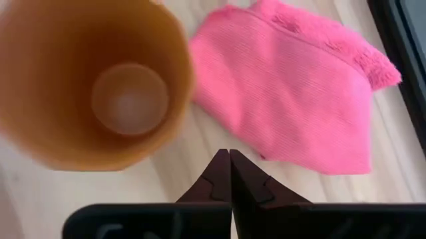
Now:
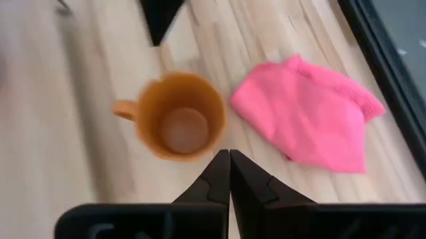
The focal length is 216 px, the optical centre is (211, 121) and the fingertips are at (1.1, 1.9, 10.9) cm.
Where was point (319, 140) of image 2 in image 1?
[309, 128]
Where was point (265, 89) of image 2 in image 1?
[226, 52]
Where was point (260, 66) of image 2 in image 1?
[217, 12]
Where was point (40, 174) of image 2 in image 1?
out of view
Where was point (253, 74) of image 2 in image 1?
[208, 27]
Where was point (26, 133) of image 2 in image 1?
out of view
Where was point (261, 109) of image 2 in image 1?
[221, 85]
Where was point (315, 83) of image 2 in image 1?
[302, 39]
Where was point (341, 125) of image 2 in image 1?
[341, 104]
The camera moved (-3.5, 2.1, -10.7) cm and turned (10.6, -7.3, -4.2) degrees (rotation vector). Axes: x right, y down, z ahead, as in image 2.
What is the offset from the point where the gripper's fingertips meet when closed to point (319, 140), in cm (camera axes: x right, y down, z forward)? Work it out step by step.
Same point in image 1: (309, 128)
Lens distortion: small
Without the rotation = (309, 128) rotated by (-10.6, 7.3, 4.2) degrees = (345, 180)
Parallax in y = 180 - 140 = 40 px
Pixels from centre = 180 - 121 = 59 px
Depth = (focal length · move down - pixels from centre · move ahead) / parallax = (216 · 2.1 - 59 · (-10.7)) / 40 = (453.6 - (-631.3)) / 40 = 1084.9 / 40 = 27.1 cm
Right of the camera ≈ 13.8 cm
Down from the camera ≈ 2.4 cm
Offset = (right, down, depth) - fingertips = (13.8, 2.4, 27.1) - (1.1, 1.9, 10.9) = (12.7, 0.5, 16.2) cm
Is that point where the fingertips would close? no
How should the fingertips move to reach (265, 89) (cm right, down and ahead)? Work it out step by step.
Same point in image 1: (226, 52)
Lens distortion: small
Without the rotation = (226, 52) rotated by (-10.6, 7.3, 4.2) degrees = (256, 95)
Parallax in x = 256 - 265 = -9 px, too small to triangulate
Depth by eye ≈ 30.7 cm
Right of the camera = (x - centre x) · depth / focal length = (265 - 211) · 30.7 / 216 = 7.7 cm
Down from the camera = (y - centre y) · depth / focal length = (89 - 121) · 30.7 / 216 = -4.5 cm
Offset = (right, down, depth) - fingertips = (7.7, -4.5, 30.7) - (1.1, 1.9, 10.9) = (6.6, -6.4, 19.8) cm
Is that point where the fingertips would close? no
